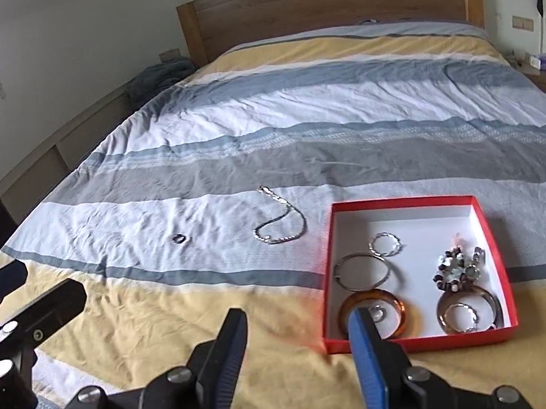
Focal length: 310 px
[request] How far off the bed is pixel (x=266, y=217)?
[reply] About 0.000 metres.
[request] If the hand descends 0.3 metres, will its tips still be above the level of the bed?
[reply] Nope.
